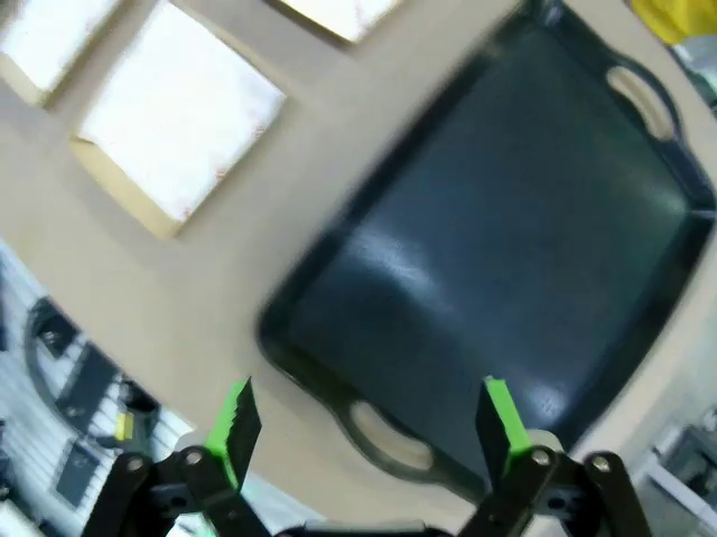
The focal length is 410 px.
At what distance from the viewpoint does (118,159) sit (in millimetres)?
287

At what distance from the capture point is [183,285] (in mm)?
305

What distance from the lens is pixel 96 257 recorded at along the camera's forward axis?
11.71 inches

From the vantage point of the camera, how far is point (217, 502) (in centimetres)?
7.5

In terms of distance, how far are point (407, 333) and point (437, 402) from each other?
0.066 metres

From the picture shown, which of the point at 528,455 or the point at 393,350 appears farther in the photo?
the point at 393,350

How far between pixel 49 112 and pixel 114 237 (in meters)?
0.147

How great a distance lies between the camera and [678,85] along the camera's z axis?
1.002 feet

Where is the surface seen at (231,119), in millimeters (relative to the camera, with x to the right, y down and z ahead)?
(-99, -124, 287)

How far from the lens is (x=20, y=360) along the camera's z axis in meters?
0.451

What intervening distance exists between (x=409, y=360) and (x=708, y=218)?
0.340 m

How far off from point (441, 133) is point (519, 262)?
119mm

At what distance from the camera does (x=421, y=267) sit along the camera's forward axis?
30.6 centimetres

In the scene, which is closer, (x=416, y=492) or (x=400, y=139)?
(x=400, y=139)

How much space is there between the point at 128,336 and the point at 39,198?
0.157m

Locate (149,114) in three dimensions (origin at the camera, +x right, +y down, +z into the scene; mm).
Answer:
(-172, -134, 282)

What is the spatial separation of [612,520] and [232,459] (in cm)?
9.6

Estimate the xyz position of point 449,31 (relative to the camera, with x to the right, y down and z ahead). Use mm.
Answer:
(74, -205, 288)

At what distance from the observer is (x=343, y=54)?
0.286 m

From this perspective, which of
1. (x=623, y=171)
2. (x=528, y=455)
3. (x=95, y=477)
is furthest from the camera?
(x=95, y=477)

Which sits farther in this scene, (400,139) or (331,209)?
(331,209)

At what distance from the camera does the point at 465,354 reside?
316mm

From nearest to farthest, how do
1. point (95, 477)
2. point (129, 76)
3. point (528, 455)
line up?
point (528, 455) → point (129, 76) → point (95, 477)
